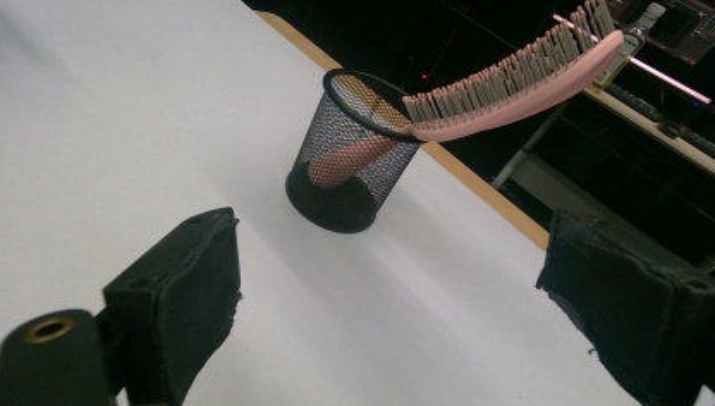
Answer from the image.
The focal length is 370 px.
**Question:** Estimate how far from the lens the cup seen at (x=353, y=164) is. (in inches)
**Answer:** Around 10.2 in

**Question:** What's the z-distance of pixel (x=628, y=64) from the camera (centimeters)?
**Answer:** Around 131.4 cm

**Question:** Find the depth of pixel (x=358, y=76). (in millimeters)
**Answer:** Around 293 mm

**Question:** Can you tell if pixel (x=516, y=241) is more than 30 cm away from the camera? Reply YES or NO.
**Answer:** YES

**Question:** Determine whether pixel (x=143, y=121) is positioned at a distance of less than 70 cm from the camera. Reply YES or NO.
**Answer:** YES

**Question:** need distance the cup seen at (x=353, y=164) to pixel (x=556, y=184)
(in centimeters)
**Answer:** Around 160.9 cm

